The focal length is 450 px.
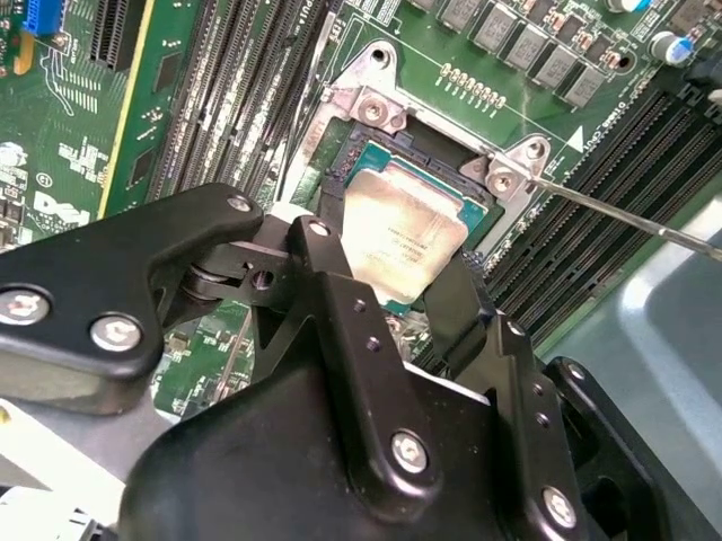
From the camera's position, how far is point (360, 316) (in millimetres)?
84

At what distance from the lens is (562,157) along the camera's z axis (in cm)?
14.1

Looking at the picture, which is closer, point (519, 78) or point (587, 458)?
point (587, 458)

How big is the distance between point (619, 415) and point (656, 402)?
0.048 metres

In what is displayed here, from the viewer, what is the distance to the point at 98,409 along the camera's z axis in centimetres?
6.2

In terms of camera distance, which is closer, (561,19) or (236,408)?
(236,408)

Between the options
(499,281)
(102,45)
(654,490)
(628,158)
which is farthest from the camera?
(499,281)

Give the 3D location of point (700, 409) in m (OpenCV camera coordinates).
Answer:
(0.098, 0.041, 0.128)

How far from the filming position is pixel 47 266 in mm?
67

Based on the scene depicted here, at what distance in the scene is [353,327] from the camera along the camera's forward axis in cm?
8.0

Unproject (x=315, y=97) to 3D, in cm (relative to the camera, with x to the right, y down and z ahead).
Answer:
(-1.3, -5.1, 13.2)

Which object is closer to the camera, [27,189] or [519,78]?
[519,78]

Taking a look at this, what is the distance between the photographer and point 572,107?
0.132 metres

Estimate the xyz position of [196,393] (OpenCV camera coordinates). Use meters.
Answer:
(-0.077, 0.060, 0.211)

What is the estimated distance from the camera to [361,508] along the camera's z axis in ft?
0.195

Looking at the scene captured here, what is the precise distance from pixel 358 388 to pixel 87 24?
0.421ft

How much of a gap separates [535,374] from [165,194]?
0.124m

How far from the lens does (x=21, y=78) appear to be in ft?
0.436

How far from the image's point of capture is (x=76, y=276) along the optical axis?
0.068 metres

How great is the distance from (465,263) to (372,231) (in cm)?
3.1

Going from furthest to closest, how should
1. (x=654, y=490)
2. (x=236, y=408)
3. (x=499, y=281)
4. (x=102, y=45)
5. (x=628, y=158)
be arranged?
(x=499, y=281) > (x=628, y=158) > (x=102, y=45) > (x=654, y=490) > (x=236, y=408)

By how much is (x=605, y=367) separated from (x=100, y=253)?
0.163 meters

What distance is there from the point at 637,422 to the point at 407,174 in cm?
10.8
